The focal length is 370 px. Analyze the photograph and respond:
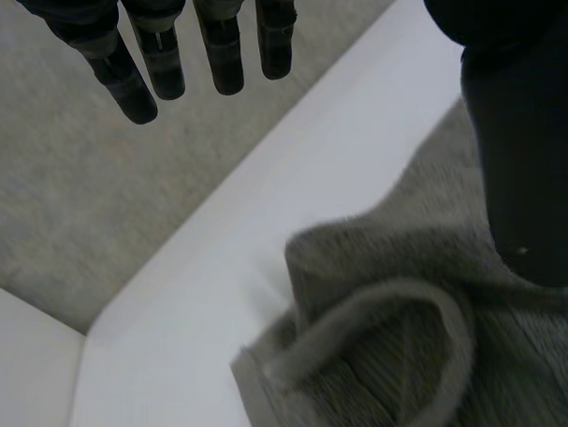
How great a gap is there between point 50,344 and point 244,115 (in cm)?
44.9

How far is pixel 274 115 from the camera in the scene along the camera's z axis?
64.5 cm

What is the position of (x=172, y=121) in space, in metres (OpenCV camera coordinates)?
(-0.175, -0.145, 0.579)

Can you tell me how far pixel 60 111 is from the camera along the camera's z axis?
1.702 ft

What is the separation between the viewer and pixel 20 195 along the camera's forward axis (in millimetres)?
522

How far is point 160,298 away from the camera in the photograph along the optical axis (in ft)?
1.58

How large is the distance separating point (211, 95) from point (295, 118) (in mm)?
140

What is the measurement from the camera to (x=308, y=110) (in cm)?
59.1

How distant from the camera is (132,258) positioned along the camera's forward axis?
604 millimetres

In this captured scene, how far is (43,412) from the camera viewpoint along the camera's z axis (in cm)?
40.6

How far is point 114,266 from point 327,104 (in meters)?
0.43

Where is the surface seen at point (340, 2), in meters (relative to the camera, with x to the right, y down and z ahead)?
(0.099, -0.372, 0.644)

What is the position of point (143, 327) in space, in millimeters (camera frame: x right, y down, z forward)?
(-176, 143, 459)

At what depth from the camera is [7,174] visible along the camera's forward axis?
511mm

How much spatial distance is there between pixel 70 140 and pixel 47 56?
0.11 metres

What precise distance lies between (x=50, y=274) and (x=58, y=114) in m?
0.24

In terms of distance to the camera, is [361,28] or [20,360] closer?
[20,360]

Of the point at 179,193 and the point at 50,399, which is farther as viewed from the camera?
the point at 179,193

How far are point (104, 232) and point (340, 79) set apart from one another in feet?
1.48

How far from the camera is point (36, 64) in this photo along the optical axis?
0.50m

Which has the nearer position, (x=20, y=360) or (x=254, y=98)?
(x=20, y=360)
